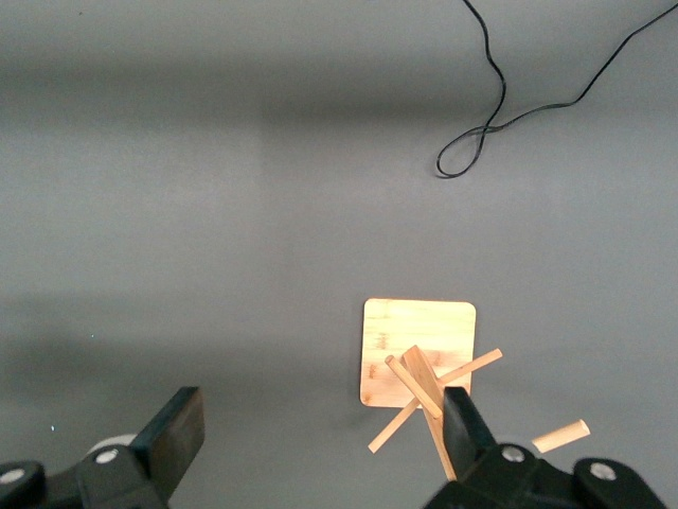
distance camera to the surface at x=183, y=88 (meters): 0.590
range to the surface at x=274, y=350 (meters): 0.615
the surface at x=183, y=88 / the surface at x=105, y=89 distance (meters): 0.116
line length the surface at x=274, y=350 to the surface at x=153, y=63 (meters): 0.456
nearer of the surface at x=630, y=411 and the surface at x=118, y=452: surface at x=118, y=452
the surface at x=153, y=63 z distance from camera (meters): 0.589
